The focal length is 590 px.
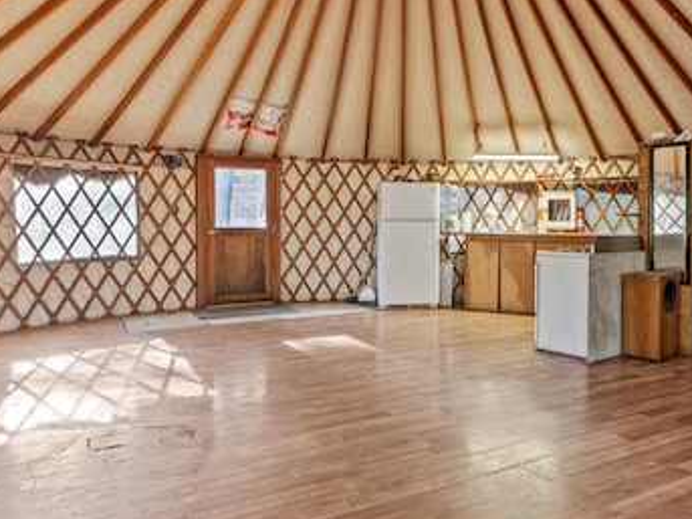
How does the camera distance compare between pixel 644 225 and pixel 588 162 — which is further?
pixel 588 162

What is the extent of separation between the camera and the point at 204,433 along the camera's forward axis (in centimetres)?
288

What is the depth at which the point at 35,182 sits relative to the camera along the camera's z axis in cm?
572

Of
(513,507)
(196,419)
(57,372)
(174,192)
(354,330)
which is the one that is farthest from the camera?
(174,192)

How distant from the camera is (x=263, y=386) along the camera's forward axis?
3614mm

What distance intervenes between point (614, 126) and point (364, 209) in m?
2.98

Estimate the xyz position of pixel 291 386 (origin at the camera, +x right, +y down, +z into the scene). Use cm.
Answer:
(-29, 74, 359)

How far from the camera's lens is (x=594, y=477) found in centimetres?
215

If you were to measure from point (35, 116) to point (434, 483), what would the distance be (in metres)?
4.63

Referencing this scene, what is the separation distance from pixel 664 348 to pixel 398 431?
2285 mm

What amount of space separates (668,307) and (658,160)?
3.63ft

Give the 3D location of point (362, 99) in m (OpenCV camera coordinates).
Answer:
(0.19, -1.57, 5.72)

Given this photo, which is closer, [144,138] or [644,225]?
[644,225]

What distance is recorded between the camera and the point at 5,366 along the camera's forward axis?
4.33m

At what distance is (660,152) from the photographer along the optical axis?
13.3 ft

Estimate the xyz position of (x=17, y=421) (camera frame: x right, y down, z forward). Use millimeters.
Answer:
(-1558, 774, 3193)

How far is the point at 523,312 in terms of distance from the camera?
19.4 feet

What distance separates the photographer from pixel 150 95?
17.4ft

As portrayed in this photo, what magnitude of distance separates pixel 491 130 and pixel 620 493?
455cm

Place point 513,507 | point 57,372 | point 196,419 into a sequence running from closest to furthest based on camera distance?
point 513,507, point 196,419, point 57,372

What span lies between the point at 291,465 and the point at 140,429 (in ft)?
2.92

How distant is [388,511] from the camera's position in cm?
203

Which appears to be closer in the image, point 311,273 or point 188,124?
point 188,124
